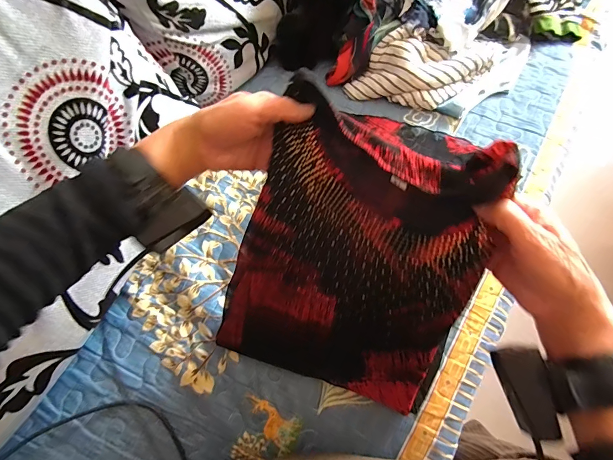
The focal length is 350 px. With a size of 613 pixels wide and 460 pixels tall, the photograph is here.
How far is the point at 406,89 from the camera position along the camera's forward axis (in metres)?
0.55

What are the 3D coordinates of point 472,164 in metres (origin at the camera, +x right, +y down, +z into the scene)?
(0.135, -0.053, 0.283)

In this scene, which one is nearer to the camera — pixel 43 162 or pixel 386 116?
pixel 43 162

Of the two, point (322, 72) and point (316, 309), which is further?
point (322, 72)

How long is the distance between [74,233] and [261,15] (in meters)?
0.44

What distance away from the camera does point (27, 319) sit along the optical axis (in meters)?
0.28

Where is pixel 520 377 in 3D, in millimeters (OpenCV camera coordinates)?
(172, 118, 279)

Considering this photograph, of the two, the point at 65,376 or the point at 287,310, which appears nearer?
the point at 287,310

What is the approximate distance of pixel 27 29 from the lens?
0.33 metres

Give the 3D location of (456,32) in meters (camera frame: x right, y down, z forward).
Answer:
(0.236, -0.309, 0.546)

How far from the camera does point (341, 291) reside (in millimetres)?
357

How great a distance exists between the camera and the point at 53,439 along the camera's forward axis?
1.397 feet

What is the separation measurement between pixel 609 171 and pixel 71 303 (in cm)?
130.7

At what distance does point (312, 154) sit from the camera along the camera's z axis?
315 mm

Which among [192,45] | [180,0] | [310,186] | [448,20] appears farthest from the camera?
[448,20]

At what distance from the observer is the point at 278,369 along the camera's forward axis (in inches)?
17.75

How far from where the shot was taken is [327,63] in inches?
23.51

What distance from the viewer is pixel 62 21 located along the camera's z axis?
343 mm

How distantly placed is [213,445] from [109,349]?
18.4 centimetres

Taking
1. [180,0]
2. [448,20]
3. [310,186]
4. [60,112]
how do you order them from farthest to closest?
1. [448,20]
2. [180,0]
3. [60,112]
4. [310,186]

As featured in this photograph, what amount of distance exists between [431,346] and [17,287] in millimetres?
368

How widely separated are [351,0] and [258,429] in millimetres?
627

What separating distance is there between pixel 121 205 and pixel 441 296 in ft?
0.97
